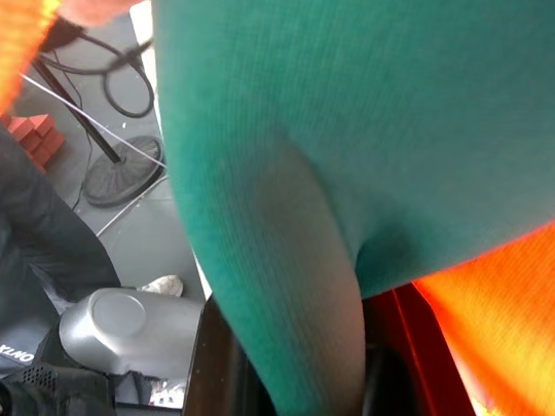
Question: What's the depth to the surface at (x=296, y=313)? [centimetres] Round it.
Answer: About 5 centimetres.

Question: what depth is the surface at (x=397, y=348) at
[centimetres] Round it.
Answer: About 6 centimetres.

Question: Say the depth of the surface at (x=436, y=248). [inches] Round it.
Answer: About 3 inches.

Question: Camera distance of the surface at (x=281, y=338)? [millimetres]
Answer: About 54 millimetres.

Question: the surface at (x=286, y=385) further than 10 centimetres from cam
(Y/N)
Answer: N.

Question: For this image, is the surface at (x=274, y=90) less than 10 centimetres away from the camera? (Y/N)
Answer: Y.

